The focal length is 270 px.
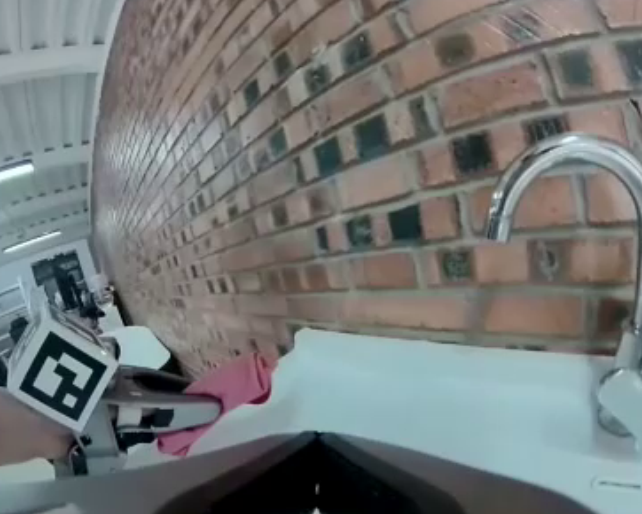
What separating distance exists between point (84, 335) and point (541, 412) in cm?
43.4

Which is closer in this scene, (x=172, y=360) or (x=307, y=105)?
(x=307, y=105)

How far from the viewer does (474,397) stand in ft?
0.87

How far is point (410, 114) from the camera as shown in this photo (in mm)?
303

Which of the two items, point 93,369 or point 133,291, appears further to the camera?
point 133,291

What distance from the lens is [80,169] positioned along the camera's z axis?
3.05 metres

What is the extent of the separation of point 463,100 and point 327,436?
333 mm

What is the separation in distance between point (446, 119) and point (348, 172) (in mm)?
149

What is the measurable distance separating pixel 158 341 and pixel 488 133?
2282mm

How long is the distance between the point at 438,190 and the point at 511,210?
127 millimetres

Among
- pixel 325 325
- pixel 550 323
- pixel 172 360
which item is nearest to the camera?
pixel 550 323

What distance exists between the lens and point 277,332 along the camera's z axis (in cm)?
61.5

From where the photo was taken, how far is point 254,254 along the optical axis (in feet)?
1.96

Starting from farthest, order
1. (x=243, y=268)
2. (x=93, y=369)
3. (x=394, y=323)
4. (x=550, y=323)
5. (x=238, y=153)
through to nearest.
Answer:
(x=243, y=268) → (x=238, y=153) → (x=394, y=323) → (x=550, y=323) → (x=93, y=369)

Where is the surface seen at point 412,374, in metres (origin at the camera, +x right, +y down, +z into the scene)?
(0.130, 0.162, 0.340)

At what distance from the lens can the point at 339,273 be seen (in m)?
0.44

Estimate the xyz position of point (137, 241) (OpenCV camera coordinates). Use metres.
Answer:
(-1.113, -0.125, 1.458)

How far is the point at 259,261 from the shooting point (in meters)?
0.59

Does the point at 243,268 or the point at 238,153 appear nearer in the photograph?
the point at 238,153

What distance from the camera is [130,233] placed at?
1541mm

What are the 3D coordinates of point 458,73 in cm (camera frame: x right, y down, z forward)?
(14.7, -20.5, 25.5)

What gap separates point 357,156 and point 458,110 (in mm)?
143

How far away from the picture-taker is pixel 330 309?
472 mm
